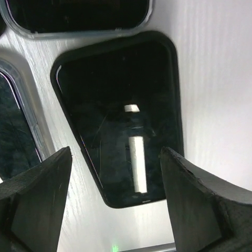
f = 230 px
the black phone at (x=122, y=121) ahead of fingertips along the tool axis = 2 cm.
